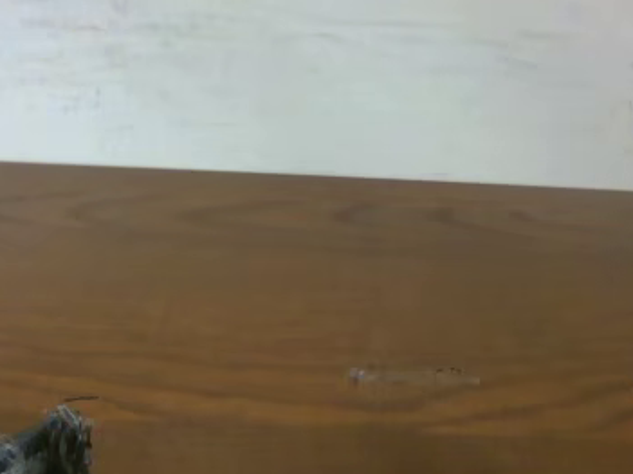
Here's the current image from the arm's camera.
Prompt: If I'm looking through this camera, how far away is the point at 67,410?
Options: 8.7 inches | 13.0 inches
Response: 13.0 inches

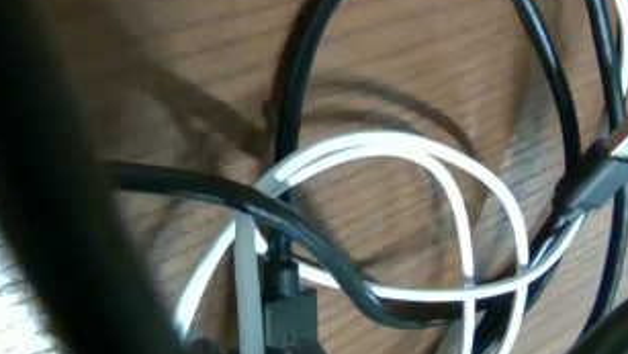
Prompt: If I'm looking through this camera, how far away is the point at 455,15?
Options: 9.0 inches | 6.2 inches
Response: 6.2 inches

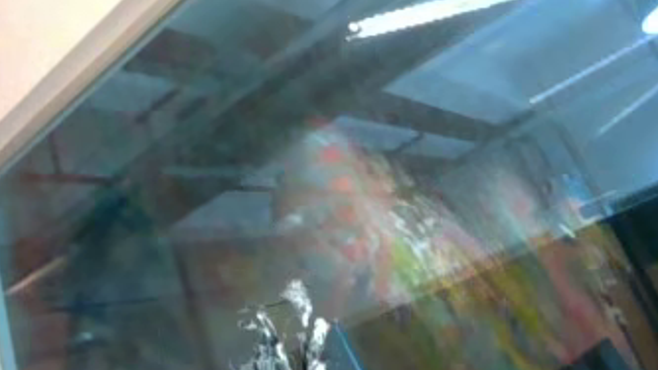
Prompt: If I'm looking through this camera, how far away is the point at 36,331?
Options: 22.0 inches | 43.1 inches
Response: 43.1 inches

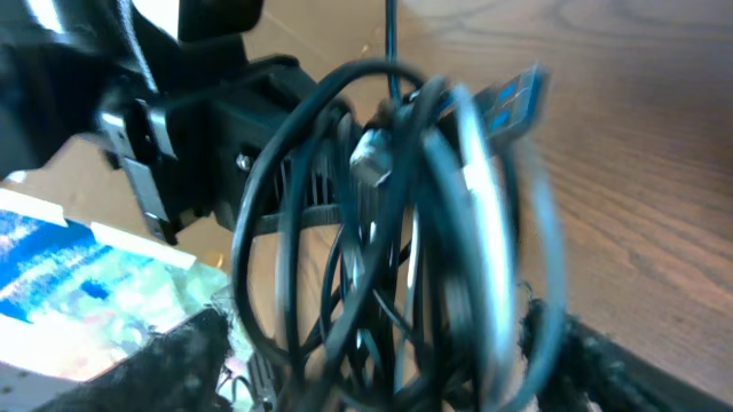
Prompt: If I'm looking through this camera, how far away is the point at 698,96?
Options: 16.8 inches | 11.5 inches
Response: 11.5 inches

